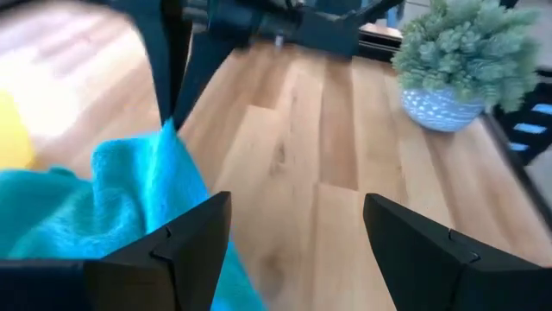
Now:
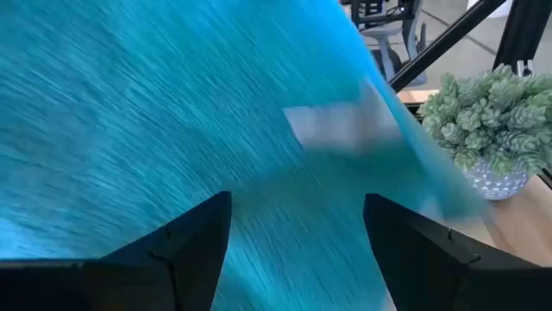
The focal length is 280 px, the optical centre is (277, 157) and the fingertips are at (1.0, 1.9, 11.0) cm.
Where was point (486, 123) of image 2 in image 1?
[463, 47]
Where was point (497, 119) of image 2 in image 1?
[475, 44]
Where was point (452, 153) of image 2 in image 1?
[422, 75]
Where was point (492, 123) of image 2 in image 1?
[469, 46]
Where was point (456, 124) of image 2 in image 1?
[435, 44]
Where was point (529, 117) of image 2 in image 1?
[505, 45]
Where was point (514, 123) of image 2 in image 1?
[489, 51]
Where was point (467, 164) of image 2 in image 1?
[434, 87]
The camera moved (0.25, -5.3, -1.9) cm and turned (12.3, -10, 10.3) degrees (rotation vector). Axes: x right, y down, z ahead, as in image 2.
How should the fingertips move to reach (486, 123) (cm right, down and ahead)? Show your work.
In image 1: (463, 47)
Lens distortion: small
With the camera's turn undone = (463, 47) rotated by (-12.3, 10, -10.3) degrees = (505, 65)
Shift in y = 65 - 123 = -58 px
Pixels from centre = 65 - 157 = -92 px
Depth = (focal length · move down - pixels from centre · move ahead) / shift = (280 · (-5.3) - (-92) · (-1.9)) / (-58) = (-1484 - 174.8) / (-58) = -1658.8 / (-58) = 28.6 cm
Right of the camera ≈ 21.5 cm
Down from the camera ≈ -3.5 cm
From the fingertips = (right, down, depth) - fingertips = (21.5, -3.5, 28.6) - (1.0, 1.9, 11.0) = (20.5, -5.4, 17.6) cm
Between the fingers? no
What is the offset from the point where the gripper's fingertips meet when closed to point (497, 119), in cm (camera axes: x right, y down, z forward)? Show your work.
In image 1: (475, 44)
Lens distortion: small
With the camera's turn undone = (475, 44) rotated by (-12.3, 10, -10.3) degrees = (517, 59)
Shift in y = 59 - 119 = -60 px
Pixels from centre = 59 - 157 = -98 px
Depth = (focal length · move down - pixels from centre · move ahead) / shift = (280 · (-5.3) - (-98) · (-1.9)) / (-60) = (-1484 - 186.2) / (-60) = -1670.2 / (-60) = 27.8 cm
Right of the camera ≈ 22.1 cm
Down from the camera ≈ -3.8 cm
From the fingertips = (right, down, depth) - fingertips = (22.1, -3.8, 27.8) - (1.0, 1.9, 11.0) = (21.1, -5.7, 16.8) cm
Between the fingers? no
